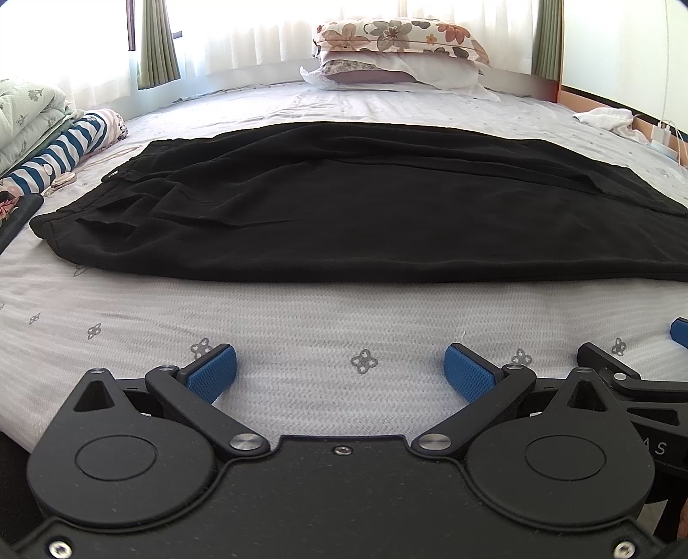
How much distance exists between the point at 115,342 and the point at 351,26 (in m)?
1.32

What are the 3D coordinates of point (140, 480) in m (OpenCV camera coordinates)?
(-0.037, 0.039, 0.040)

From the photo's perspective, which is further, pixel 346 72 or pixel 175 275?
pixel 346 72

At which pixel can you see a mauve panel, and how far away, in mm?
(387, 75), 1100 mm

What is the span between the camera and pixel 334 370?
0.463 ft

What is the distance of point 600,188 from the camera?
31.1 cm

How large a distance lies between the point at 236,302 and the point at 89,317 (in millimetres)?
117

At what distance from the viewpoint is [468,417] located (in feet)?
0.22

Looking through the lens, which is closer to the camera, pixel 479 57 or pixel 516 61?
pixel 479 57

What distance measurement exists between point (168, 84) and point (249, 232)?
1.88 m

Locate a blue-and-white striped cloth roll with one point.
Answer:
(64,150)

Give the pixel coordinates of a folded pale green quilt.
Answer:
[26,115]

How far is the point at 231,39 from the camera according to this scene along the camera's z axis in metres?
1.33

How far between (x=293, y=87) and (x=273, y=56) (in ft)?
1.22

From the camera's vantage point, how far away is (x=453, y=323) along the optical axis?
161 mm

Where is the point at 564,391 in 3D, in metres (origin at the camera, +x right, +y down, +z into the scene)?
(0.063, 0.035, 0.071)

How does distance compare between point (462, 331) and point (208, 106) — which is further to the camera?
point (208, 106)

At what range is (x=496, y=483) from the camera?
4.3 cm

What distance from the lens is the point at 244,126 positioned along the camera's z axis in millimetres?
609

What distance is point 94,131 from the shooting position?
635mm

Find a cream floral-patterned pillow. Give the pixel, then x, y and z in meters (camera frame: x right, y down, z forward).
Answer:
(399, 36), at (0.224, -0.917, 1.010)
